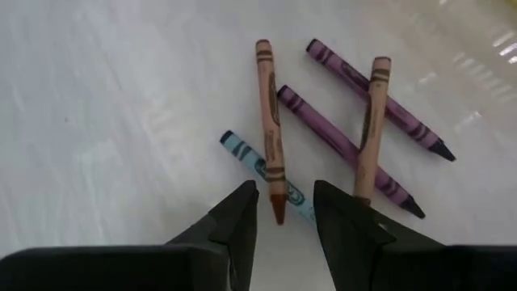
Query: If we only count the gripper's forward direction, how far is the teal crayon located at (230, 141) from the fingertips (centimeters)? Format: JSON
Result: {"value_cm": 2.7}
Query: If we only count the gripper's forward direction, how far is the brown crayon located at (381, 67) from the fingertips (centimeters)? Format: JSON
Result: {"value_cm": 3.8}
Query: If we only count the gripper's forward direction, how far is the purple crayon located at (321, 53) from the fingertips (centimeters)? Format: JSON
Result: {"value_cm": 5.2}
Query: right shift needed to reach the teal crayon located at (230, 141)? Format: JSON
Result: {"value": false}
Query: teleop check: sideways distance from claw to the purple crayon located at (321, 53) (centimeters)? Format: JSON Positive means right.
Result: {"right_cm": 2.2}
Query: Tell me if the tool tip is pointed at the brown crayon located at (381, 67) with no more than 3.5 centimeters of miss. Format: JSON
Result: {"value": false}
